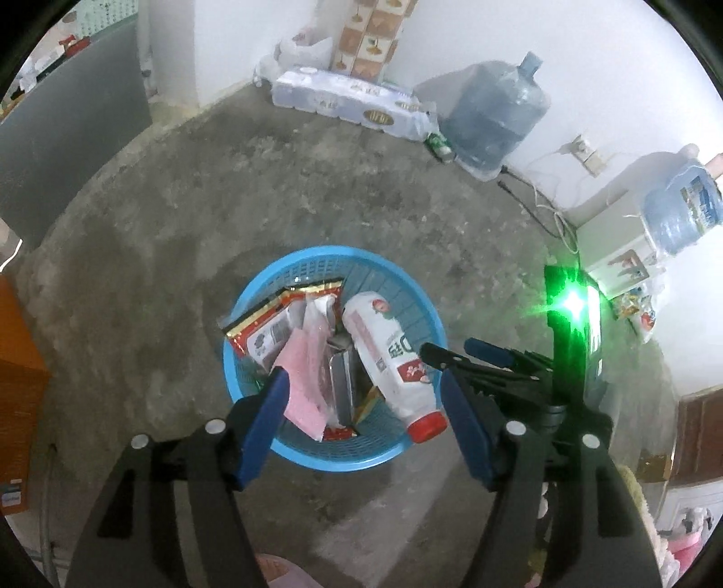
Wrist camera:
Query: Which one is more distant from the lens: the green can near 438,145 or the red snack wrapper near 265,328?
Result: The green can.
Query: Compute the depth difference, the pink packet near 303,377 minus the red cap near 428,427. Give it in meters. Round it.
Result: Around 0.04 m.
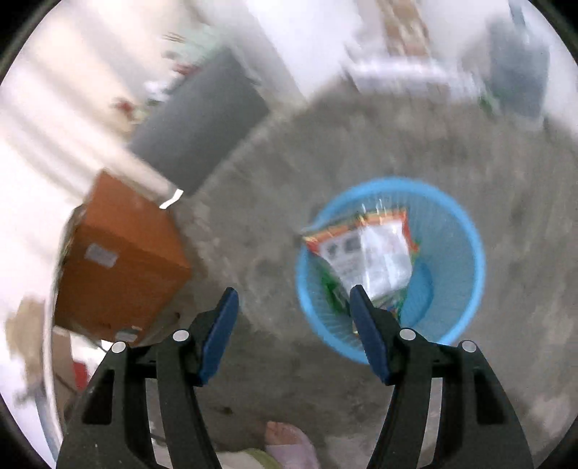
Query: Which one is more distant from the lens: the point at 132,161 or the orange cardboard box near 119,256?
Result: The point at 132,161.
Query: Compute the depth difference, the point at 259,241 minus the point at 107,214. Give it in meters. Round it.
Result: Around 0.26 m.
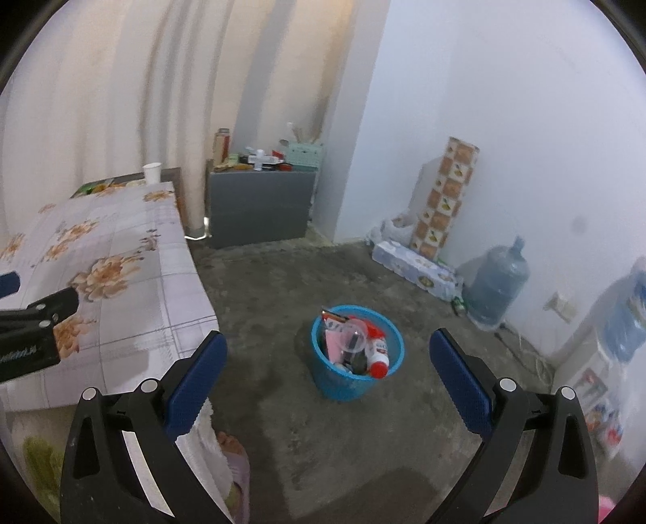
Query: Which one is more distant from the lens: the long wrapped pack near 416,270 or the red cap near 379,370?
Result: The long wrapped pack.
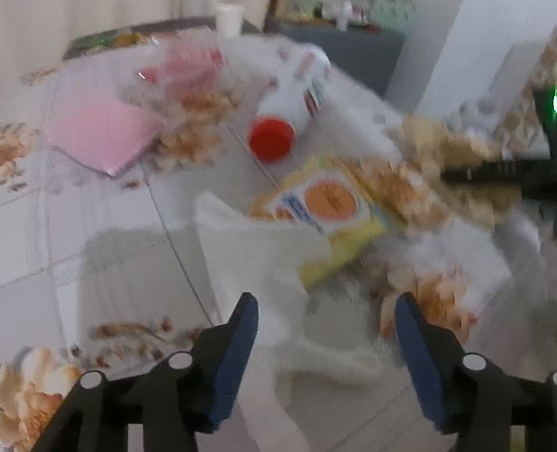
Query: Which one is more distant from the lens: the yellow packet near 327,208 or the point at 402,27?
Result: The point at 402,27.
